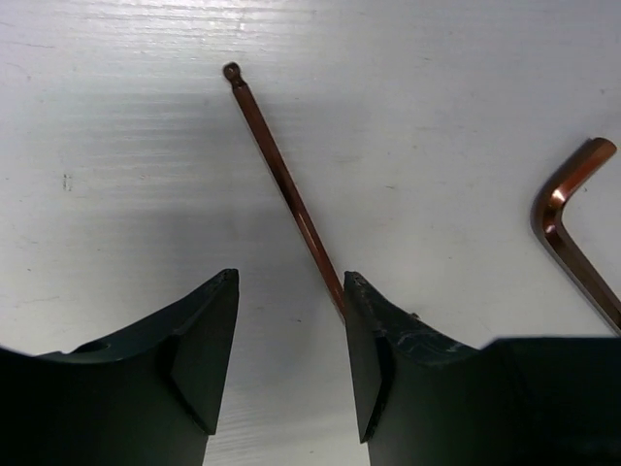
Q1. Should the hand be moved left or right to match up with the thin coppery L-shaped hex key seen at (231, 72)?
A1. From what I can see, left.

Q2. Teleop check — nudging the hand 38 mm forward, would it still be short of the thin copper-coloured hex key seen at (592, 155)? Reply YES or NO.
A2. YES

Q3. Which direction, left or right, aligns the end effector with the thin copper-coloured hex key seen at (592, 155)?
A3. Hmm, right.

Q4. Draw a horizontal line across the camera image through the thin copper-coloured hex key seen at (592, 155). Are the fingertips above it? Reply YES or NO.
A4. NO.

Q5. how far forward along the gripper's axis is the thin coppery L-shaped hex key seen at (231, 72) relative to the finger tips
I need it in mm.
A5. About 42 mm.

